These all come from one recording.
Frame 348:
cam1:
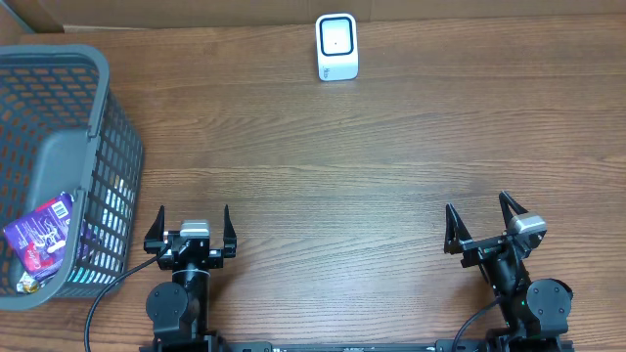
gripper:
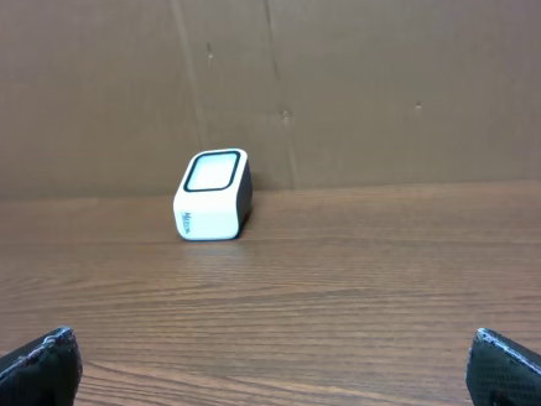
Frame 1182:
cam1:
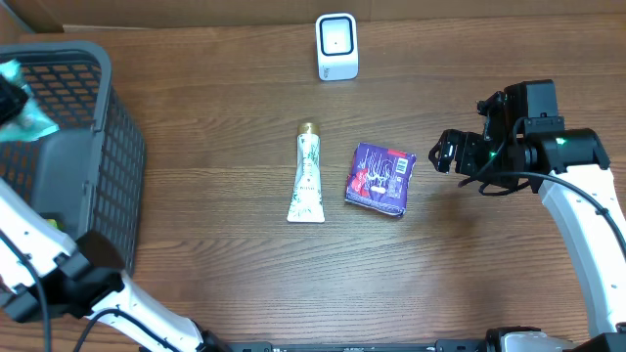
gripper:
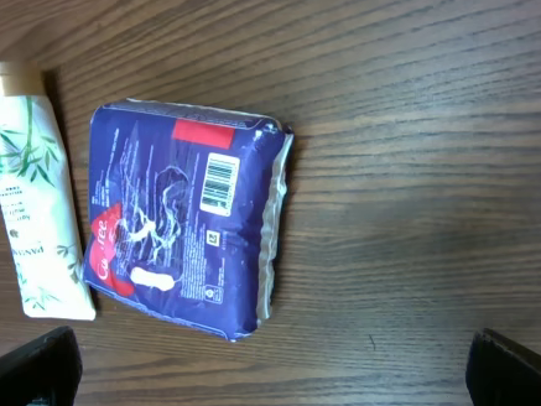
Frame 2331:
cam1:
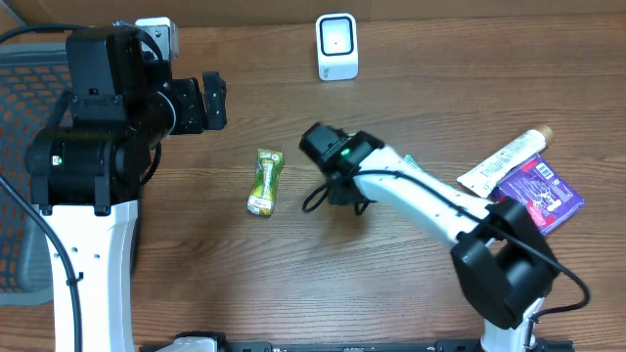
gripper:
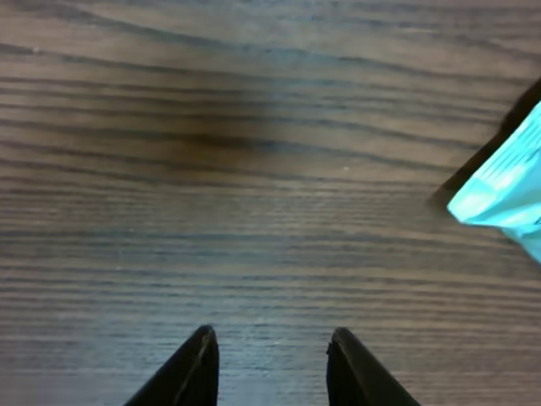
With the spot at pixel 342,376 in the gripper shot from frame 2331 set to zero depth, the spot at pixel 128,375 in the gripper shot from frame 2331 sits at 7.5 cm.
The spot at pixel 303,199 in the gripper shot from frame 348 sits 62.2 cm from the camera.
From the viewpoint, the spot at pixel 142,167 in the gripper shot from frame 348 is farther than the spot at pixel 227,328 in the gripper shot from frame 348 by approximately 36.3 cm.
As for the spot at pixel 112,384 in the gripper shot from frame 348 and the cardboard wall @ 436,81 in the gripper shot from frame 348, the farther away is the cardboard wall @ 436,81 in the gripper shot from frame 348.
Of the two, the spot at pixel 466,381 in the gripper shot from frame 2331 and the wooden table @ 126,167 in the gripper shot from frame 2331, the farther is the spot at pixel 466,381 in the gripper shot from frame 2331.
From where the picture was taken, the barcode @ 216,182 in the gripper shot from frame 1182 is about 22.4 cm away.
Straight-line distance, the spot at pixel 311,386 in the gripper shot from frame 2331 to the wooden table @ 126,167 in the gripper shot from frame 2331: 11.4 cm.
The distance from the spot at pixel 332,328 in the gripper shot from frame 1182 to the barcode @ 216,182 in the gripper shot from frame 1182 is 12.7 cm.
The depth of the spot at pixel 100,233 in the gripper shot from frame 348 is 63.3 cm.
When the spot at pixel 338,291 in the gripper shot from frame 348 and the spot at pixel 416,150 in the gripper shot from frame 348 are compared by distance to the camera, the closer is the spot at pixel 338,291 in the gripper shot from frame 348.
